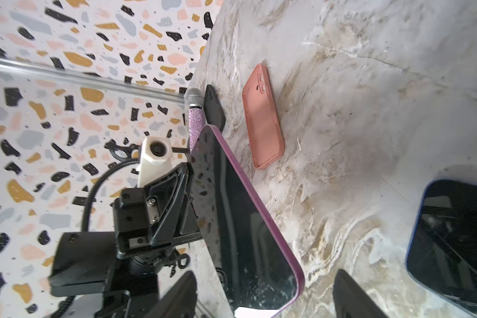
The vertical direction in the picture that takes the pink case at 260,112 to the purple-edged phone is down.
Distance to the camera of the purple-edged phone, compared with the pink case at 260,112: closer.
